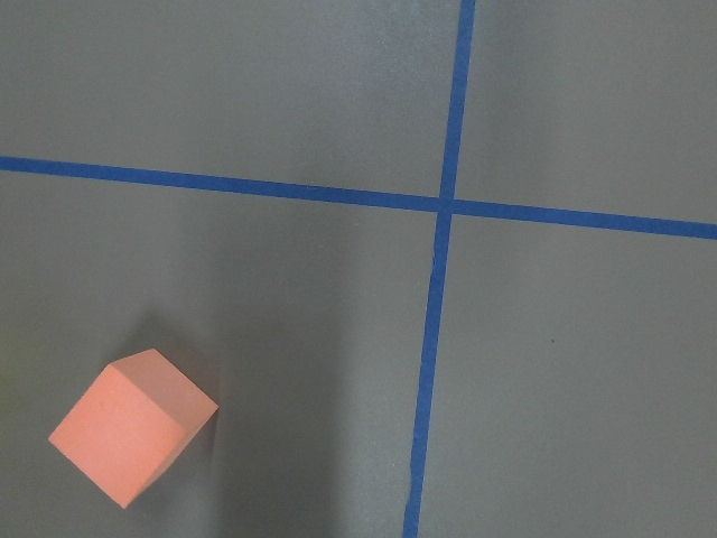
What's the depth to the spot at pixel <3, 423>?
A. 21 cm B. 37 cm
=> B
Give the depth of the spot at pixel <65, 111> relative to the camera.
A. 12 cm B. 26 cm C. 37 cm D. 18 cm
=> C
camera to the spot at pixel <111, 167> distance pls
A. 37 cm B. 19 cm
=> A
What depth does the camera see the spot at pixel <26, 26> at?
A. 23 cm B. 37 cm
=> B
